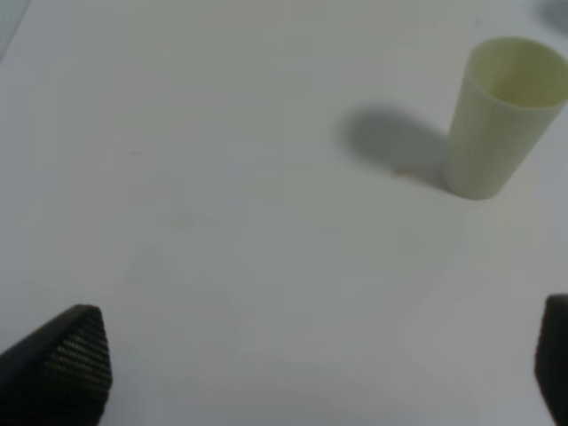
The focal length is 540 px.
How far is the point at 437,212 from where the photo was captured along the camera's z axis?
0.400 m

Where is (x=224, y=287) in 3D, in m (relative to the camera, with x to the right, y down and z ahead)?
(-0.039, 0.051, 0.359)

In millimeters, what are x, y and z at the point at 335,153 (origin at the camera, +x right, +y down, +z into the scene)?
(43, -46, 438)

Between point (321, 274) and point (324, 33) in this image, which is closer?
point (321, 274)

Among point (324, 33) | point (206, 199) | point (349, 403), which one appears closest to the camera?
point (349, 403)

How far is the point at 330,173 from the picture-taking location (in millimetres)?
424

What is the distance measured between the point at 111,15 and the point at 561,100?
43.4cm

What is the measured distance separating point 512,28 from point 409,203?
0.266m

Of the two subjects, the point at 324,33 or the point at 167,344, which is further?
the point at 324,33

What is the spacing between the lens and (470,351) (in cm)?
33.1

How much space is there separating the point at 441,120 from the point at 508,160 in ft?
0.354

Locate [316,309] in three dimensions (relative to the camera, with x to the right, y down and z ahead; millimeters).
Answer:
(21, 64, 349)

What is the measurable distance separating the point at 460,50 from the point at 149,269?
0.363 metres

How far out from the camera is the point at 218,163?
429mm

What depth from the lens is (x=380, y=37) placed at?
53.9cm

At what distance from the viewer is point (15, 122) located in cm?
45.7

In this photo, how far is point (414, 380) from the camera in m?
0.320

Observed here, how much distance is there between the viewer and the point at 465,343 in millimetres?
335

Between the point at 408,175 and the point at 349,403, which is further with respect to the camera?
the point at 408,175

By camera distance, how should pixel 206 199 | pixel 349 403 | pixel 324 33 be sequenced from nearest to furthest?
pixel 349 403, pixel 206 199, pixel 324 33

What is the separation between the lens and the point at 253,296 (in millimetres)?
354

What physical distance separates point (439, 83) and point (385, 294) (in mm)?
231

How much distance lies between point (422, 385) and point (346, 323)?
5.7 centimetres
